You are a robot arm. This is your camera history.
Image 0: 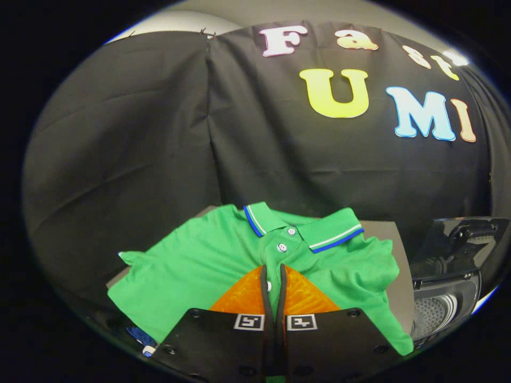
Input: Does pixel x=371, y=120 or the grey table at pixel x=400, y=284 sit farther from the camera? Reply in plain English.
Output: Pixel x=371, y=120, it's more distant.
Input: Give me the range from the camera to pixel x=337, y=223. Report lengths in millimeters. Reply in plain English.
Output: About 210 mm.
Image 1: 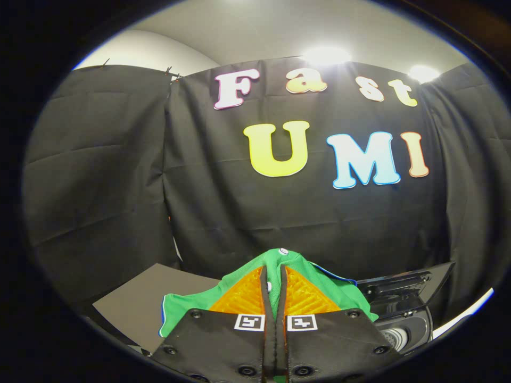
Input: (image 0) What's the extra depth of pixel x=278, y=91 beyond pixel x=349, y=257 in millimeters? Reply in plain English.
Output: 512 mm farther.
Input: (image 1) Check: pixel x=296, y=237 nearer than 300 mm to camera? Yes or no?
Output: no
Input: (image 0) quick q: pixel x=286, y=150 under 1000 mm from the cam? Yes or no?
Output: yes
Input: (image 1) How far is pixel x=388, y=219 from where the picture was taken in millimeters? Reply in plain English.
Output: Roughly 705 mm.
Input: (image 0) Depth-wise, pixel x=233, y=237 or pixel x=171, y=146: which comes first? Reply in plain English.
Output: Pixel x=233, y=237 is closer.
